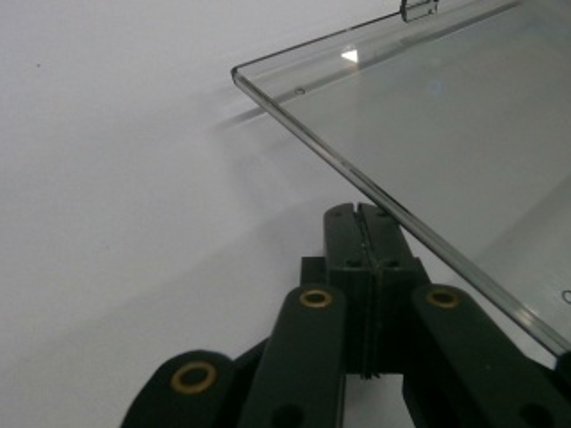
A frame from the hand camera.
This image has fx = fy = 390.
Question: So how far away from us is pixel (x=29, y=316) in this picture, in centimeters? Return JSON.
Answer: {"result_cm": 9.4}

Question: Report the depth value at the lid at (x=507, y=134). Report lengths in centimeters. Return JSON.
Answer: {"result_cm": 14.5}

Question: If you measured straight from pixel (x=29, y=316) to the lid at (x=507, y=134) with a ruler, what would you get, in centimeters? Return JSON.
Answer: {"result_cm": 16.5}

